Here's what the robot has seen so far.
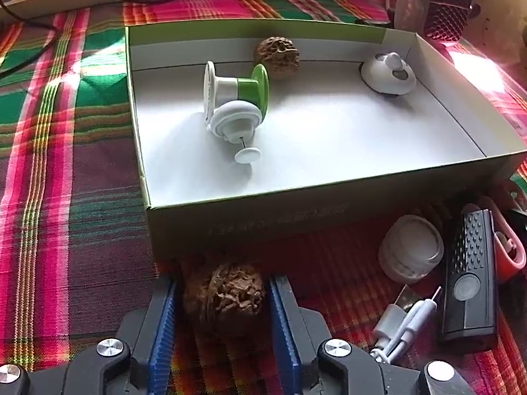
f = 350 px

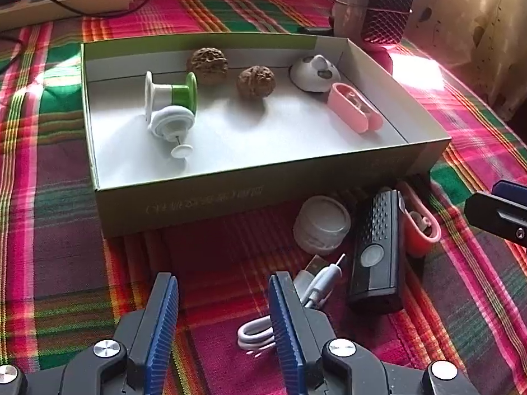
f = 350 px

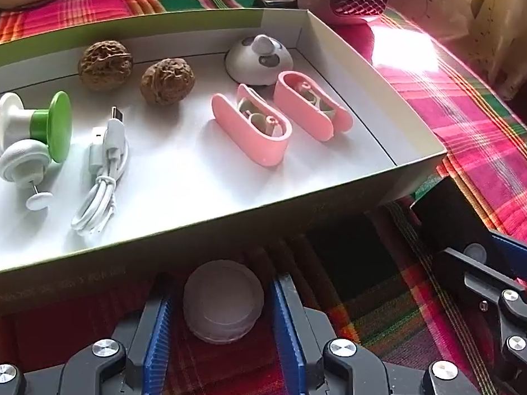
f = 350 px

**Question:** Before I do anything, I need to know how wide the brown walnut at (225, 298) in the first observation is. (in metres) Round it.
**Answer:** ~0.03 meters

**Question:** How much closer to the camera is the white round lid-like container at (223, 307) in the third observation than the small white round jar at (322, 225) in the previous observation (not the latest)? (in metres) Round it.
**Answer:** 0.05 meters

